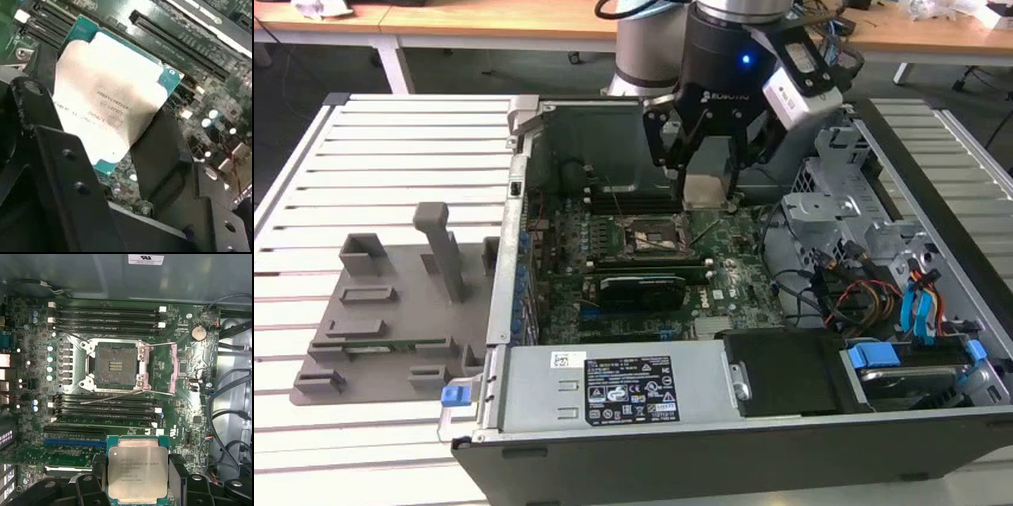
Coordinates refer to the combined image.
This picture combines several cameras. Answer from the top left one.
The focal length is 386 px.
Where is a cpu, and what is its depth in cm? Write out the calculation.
Position in the image: (112, 111)
Edges: (55, 71), (147, 126)
Span in pixels = sqrt((147 - 55)**2 + (126 - 71)**2) = 107 px
Physical span ~ 4.1 cm
Depth = focal length * physical span / span in pixels = 386 * 4.1 / 107 = 14.8 cm
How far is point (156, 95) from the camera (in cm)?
14.2
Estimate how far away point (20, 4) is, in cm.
26.4
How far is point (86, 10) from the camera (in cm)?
28.2
